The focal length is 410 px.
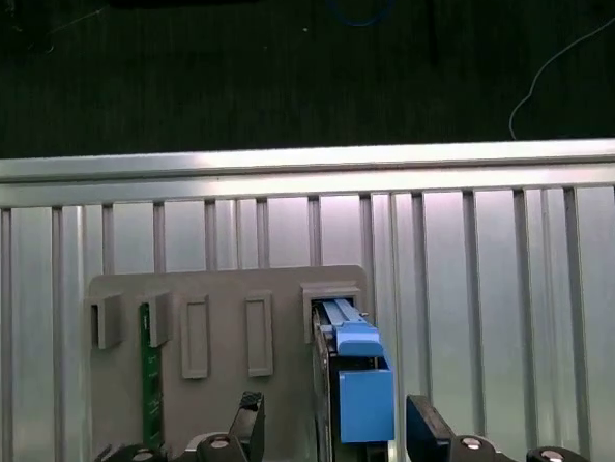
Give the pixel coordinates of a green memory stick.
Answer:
[150,374]

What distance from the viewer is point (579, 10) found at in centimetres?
113.7

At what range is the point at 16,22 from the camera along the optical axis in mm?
1042

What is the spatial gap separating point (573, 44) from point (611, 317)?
1137 millimetres

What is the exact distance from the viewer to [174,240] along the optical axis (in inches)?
12.20

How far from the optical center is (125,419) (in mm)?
298

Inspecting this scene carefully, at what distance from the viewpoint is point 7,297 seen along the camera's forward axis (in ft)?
1.013

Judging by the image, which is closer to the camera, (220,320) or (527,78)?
(220,320)

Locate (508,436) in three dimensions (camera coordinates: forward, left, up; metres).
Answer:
(0.308, -0.153, -0.156)

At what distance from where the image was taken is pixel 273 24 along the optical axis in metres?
1.140

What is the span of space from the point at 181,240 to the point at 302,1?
3.473ft

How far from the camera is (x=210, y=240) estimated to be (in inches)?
12.27

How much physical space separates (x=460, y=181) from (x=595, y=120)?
1.101 metres

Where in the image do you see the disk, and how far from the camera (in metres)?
(365,403), 0.153 metres

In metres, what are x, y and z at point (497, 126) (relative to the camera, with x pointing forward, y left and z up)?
(1.126, -0.527, 0.289)

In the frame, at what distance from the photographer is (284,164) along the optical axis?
1.017 ft

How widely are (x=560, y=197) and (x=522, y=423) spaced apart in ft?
0.575

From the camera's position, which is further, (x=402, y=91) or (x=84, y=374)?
(x=402, y=91)

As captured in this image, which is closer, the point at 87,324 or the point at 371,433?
the point at 371,433
